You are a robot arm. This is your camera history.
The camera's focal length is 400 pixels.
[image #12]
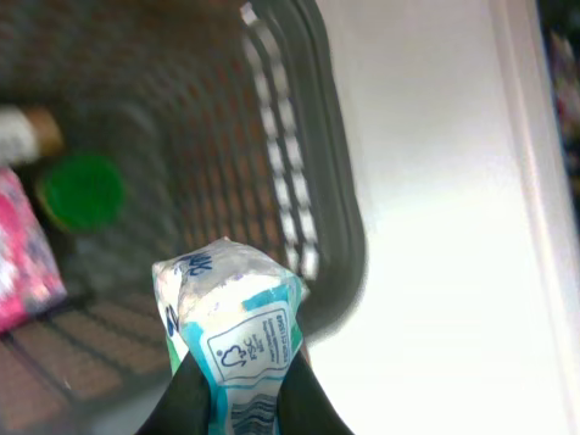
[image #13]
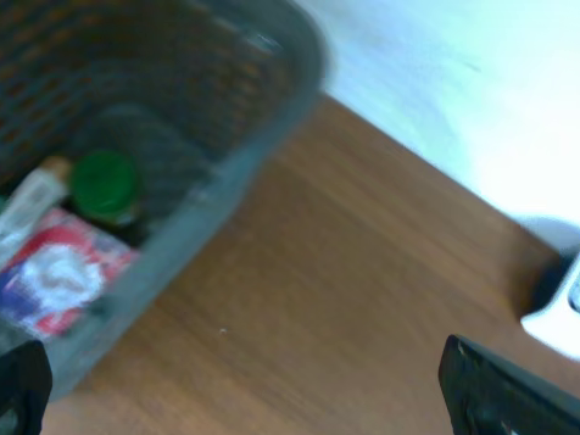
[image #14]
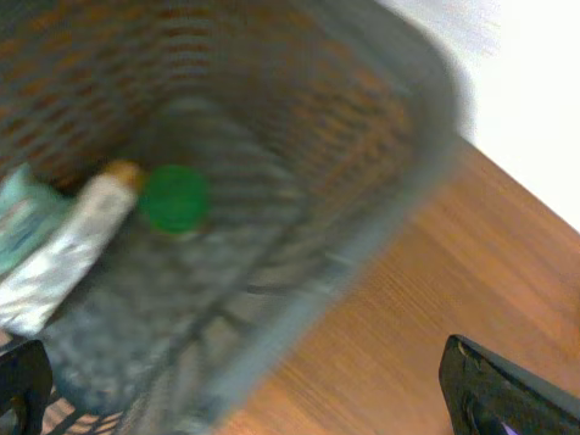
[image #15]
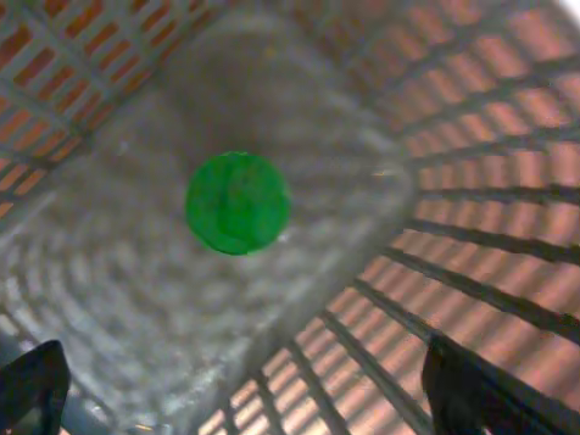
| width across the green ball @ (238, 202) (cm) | 7 |
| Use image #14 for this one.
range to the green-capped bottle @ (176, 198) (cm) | 40 |
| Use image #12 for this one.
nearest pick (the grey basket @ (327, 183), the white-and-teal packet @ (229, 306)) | white-and-teal packet |
